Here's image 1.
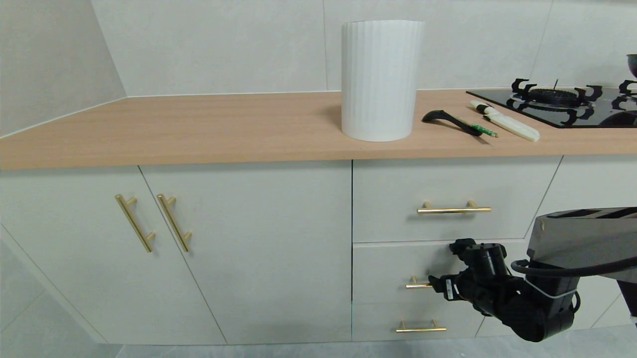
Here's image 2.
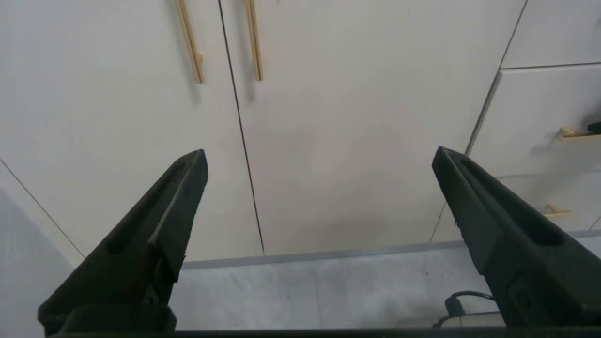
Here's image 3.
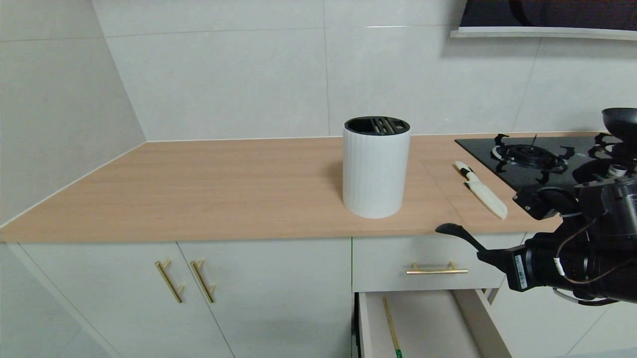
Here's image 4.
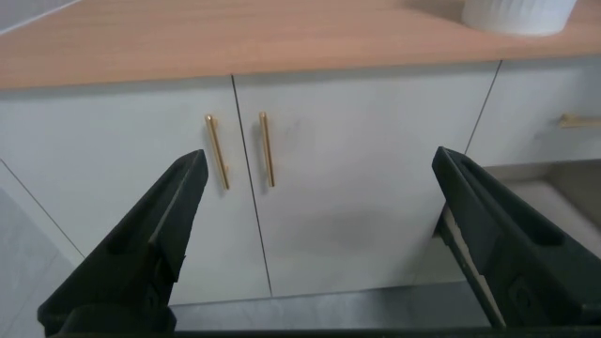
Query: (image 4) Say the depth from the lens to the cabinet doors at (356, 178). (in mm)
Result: 584
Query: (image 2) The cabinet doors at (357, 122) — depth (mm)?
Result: 504
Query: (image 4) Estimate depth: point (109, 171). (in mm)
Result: 515
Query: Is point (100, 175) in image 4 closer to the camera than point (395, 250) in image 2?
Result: Yep
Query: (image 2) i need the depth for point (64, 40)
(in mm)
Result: 381
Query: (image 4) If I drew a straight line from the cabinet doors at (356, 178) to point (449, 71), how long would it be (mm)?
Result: 236
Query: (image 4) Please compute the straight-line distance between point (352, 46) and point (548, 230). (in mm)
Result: 405
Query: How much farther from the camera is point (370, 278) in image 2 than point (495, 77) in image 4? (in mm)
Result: 322
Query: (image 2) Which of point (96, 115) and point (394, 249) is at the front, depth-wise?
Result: point (96, 115)
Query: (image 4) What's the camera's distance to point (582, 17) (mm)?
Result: 563
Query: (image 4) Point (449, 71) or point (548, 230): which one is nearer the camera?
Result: point (548, 230)
